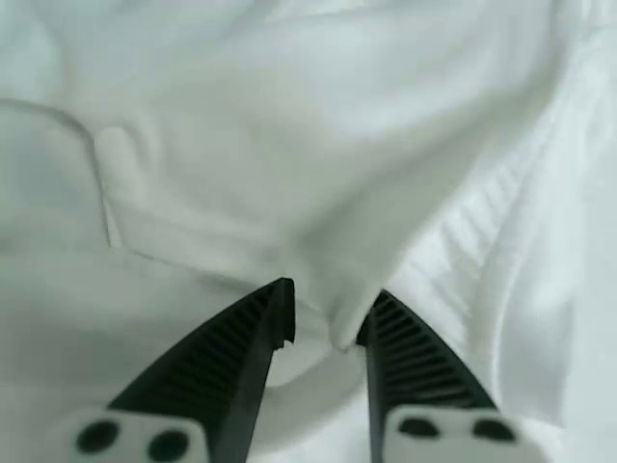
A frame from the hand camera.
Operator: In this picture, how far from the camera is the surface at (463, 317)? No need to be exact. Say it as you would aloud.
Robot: six inches
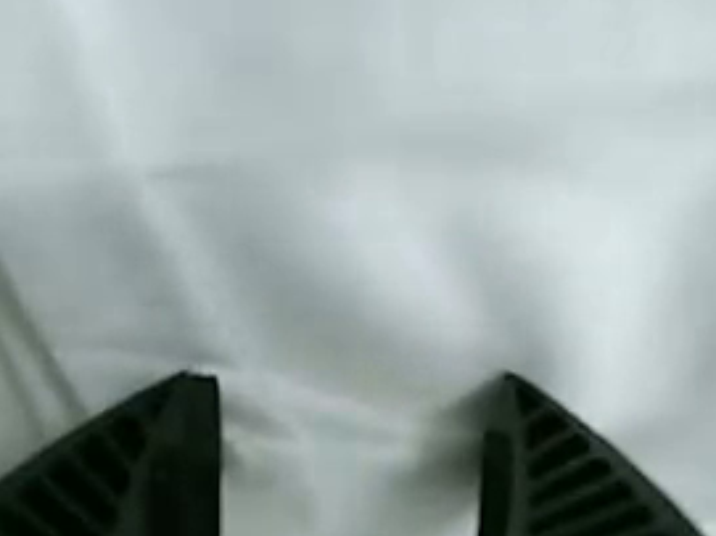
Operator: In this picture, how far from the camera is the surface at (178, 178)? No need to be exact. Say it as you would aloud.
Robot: five inches
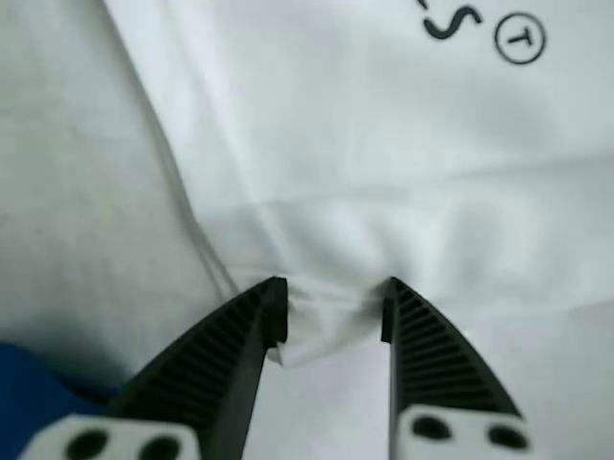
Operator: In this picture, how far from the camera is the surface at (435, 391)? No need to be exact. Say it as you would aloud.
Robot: three inches
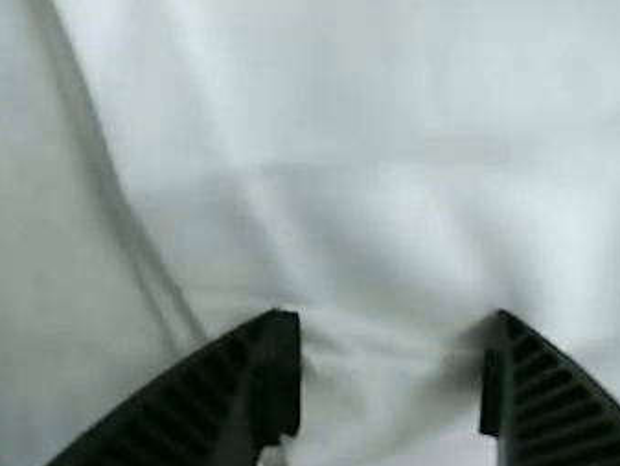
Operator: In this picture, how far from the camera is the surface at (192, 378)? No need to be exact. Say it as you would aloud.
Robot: four inches
